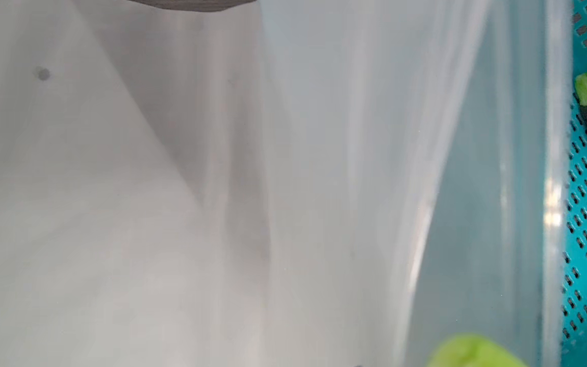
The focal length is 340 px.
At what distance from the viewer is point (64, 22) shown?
241mm

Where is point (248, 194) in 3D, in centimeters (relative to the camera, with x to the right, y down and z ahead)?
(-2.6, 0.7, 23.5)

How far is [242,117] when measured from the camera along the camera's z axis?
24.0 centimetres

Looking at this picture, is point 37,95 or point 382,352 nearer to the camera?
point 382,352

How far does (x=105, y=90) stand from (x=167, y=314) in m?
0.13

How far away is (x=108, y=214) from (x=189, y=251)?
0.05m

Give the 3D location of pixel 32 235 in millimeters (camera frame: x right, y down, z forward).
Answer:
(-142, 28, 229)

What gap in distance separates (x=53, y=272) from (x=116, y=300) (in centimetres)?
3.6

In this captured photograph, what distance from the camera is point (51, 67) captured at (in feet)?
0.78

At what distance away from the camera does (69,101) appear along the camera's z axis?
9.32 inches

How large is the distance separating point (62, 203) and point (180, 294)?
0.08 meters

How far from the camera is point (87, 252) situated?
0.751 ft

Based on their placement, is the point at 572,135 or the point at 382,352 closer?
the point at 382,352

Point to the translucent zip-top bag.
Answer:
(372, 166)

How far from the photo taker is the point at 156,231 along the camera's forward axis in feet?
0.76

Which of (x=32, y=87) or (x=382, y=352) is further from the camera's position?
(x=32, y=87)

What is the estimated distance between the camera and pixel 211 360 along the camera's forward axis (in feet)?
0.74

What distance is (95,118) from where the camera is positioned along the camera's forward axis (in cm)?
23.6
